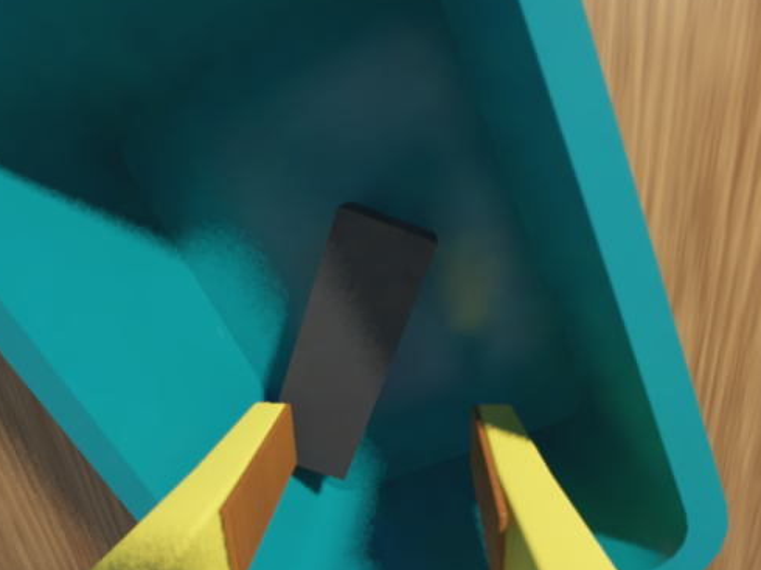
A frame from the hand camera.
the bin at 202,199 left-right offset from the jaws = 0.048m to the left.
the block up/down from approach axis (gripper frame) = 0.026m up.
the block L-R distance from jaws = 0.007m to the left.
move to point 482,151 in tool frame = 0.024m to the right, 0.068m up and 0.017m forward.
the bin offset above or below gripper aim (wrist camera) = 0.057m up.
